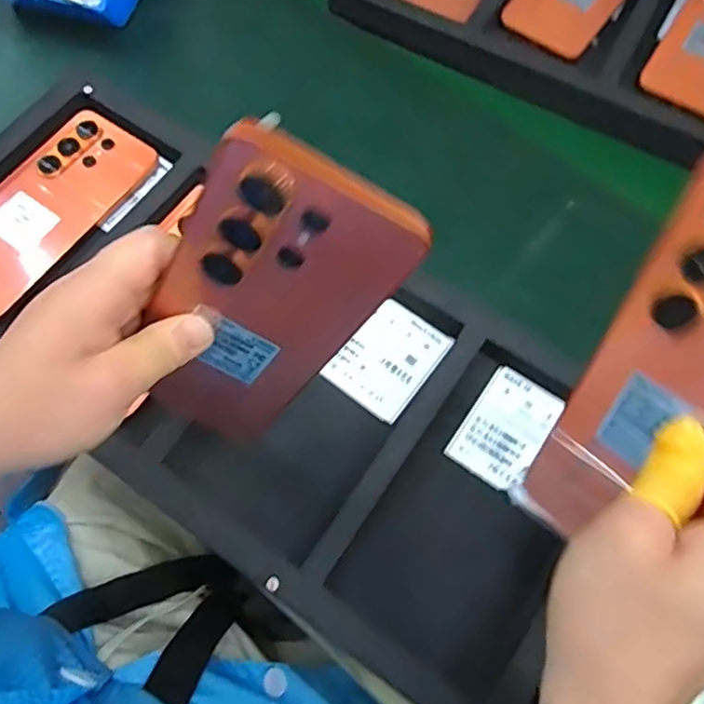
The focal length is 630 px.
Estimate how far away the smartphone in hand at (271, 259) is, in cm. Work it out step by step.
Edge pixels: (334, 162), (182, 417)
Physical size ~ 12.4 cm
Size in pixels = sqrt((334 - 182)**2 + (417 - 162)**2) = 297 px
Depth = focal length * physical size / size in pixels = 630 * 12.4 / 297 = 26.3 cm
